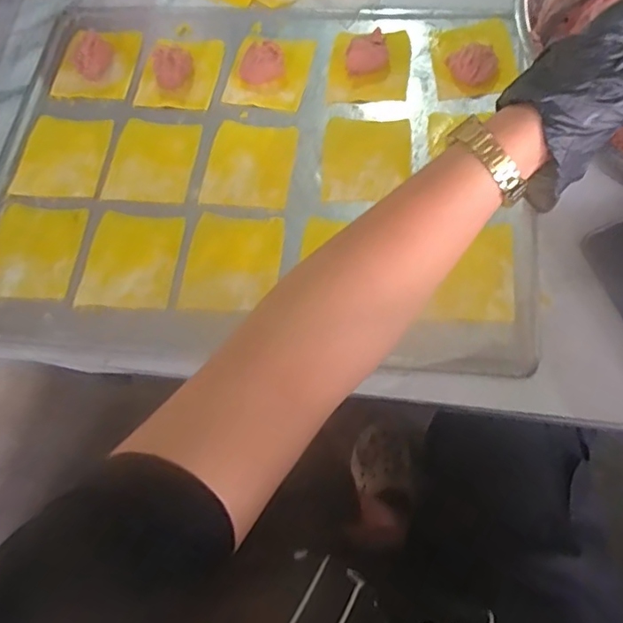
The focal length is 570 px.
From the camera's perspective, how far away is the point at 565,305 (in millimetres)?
391

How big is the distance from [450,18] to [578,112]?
29.2cm

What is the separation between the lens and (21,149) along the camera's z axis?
1.765 feet

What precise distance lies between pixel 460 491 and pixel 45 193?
46.4cm

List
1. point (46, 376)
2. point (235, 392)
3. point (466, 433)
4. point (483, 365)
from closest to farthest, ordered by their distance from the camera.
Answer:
point (235, 392)
point (483, 365)
point (466, 433)
point (46, 376)

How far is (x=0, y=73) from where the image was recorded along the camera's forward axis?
0.573m

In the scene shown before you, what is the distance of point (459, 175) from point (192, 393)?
0.570 feet

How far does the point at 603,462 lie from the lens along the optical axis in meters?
0.973

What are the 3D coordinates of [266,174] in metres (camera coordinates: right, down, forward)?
(-0.036, -0.117, 0.480)

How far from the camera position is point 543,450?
20.90 inches

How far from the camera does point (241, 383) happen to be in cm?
29.6

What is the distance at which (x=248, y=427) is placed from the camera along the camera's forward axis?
11.37 inches

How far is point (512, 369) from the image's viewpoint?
1.259 ft

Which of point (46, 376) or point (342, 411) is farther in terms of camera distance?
point (46, 376)

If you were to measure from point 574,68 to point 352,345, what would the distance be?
0.603 feet

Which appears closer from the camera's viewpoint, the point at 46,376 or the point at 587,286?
the point at 587,286

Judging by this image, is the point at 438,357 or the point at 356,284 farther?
the point at 438,357

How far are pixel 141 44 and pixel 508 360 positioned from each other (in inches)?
17.59

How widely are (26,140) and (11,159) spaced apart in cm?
2.1

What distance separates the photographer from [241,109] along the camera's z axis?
1.654 feet

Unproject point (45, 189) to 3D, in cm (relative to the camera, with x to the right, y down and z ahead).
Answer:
(-22.5, -10.8, 51.8)

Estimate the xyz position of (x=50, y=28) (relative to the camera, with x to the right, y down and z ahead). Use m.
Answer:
(-0.255, -0.282, 0.573)

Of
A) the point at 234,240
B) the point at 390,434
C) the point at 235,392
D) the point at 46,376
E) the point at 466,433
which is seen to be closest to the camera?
the point at 235,392
